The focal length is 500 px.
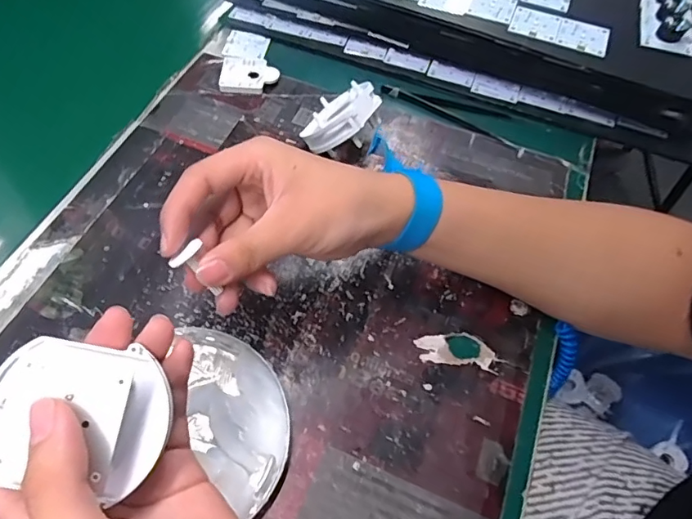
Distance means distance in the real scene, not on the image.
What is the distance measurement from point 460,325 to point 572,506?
23.9 cm

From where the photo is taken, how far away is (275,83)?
48.0 cm

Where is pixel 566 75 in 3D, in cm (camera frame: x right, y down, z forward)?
(19.4, -16.4, 47.2)

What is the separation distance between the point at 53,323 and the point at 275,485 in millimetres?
189

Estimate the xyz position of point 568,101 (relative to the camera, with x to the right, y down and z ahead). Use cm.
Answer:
(20.3, -14.6, 49.1)

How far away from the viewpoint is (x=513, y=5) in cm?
49.2

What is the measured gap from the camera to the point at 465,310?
372mm

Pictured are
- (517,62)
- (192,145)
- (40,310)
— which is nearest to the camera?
(40,310)

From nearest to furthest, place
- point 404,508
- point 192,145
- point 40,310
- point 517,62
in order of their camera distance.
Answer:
point 404,508
point 40,310
point 192,145
point 517,62

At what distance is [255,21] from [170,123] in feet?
0.558

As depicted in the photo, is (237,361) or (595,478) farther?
(595,478)

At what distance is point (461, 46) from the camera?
0.488 metres

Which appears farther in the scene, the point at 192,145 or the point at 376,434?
the point at 192,145

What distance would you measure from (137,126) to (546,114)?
38.1 cm

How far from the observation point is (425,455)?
0.316 metres

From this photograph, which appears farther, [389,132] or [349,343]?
[389,132]

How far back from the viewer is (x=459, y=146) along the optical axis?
0.464m

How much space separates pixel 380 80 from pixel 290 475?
1.227ft

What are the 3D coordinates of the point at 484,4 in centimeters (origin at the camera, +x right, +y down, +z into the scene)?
(12.7, -23.9, 48.7)

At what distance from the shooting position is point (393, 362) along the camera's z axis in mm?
345

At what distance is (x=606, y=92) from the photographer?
1.545 ft

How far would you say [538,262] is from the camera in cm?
33.2

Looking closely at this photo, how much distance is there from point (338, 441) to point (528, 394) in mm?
131
